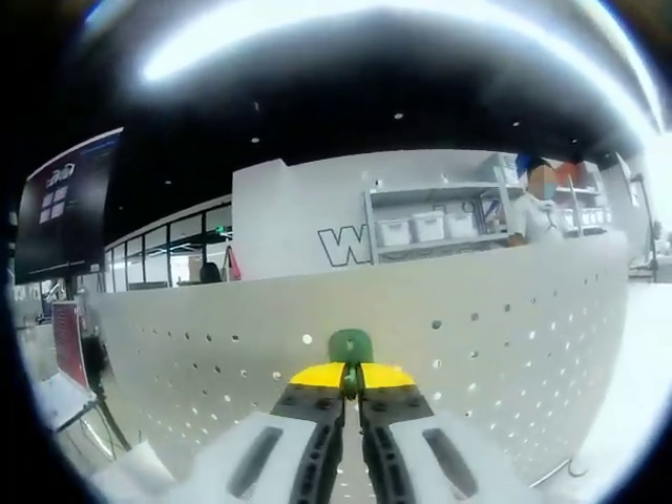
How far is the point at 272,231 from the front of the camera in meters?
2.629

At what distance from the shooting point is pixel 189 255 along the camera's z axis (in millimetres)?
3473

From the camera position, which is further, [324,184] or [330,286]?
[324,184]

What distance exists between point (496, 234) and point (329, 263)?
6.378ft

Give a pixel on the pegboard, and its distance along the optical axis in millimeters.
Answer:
(492, 315), 116 millimeters

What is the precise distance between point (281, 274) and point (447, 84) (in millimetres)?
2827

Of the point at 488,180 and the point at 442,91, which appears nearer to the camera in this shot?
the point at 442,91

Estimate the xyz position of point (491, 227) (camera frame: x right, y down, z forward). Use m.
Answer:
(1.742, -0.379, 2.310)

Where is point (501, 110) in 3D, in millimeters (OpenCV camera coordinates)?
(1829, -1779, 1760)

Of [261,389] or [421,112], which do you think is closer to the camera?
[261,389]

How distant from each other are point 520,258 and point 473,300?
0.152ft

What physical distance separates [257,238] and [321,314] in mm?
2756

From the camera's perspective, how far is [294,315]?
12.4 centimetres

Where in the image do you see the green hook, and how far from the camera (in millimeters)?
(350, 344), 123 millimeters

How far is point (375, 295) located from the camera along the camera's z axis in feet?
0.398

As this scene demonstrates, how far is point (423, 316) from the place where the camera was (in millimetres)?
119

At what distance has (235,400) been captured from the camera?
12.6 centimetres

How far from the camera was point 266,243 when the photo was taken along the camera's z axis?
8.596 feet

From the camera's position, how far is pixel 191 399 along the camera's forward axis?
130mm
